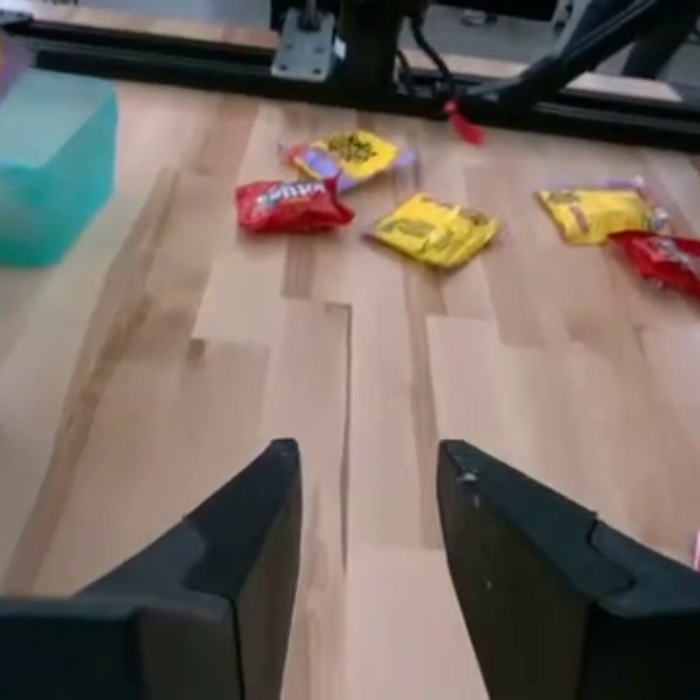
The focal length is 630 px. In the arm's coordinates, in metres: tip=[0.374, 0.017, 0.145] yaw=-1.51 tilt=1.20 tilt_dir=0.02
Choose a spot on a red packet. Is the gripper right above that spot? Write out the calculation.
Red packet: at (280, 207)
Going straight down, the gripper lands: below the image
Gap right in the image ≈ -0.021 m
Gap up in the image ≈ 0.307 m
Image right, in the arm's axes = (cos(yaw), sin(yaw)) = (cos(-1.51), sin(-1.51)) = (0.061, -0.998)
Image up, in the arm's axes = (-sin(yaw), cos(yaw)) = (0.998, 0.061)
Move = gap right × image right + gap up × image up = -0.021 × (0.061, -0.998) + 0.307 × (0.998, 0.061) = (0.305, 0.040) m
New position = tip + move = (0.374, 0.017) + (0.305, 0.040) = (0.679, 0.057) m
Length of the move = √(0.305² + 0.040²) = 0.308 m
Lined up (within 0.02 m)? 0.308 ≥ 0.02, so no
